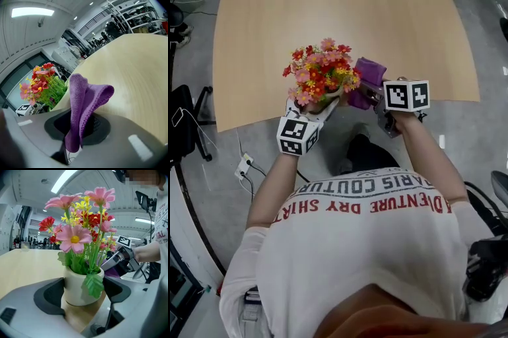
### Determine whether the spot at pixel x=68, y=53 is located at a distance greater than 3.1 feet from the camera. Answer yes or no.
Yes.

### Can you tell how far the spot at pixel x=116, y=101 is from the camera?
Approx. 0.4 feet.

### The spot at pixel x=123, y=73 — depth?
Approx. 0.5 feet.

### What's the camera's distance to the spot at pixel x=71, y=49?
Approx. 9.7 feet.

